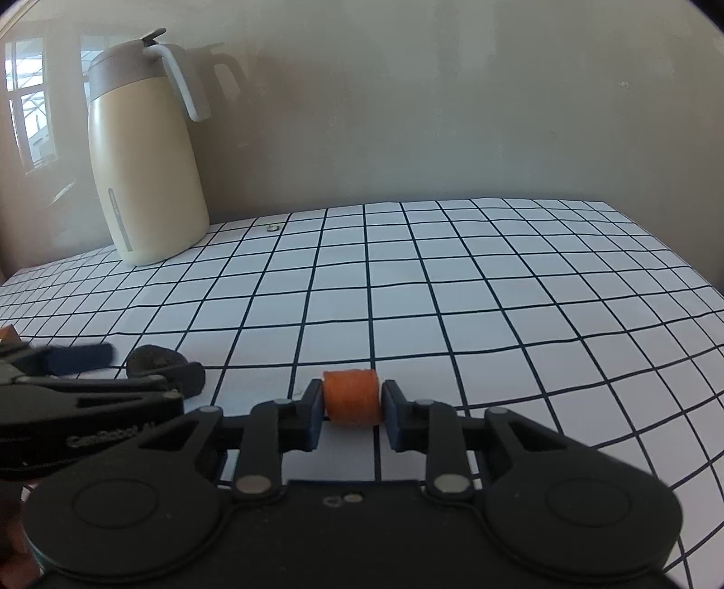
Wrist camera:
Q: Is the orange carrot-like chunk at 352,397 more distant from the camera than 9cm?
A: yes
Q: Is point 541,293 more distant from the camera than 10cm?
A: yes
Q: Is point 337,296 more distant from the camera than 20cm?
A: yes
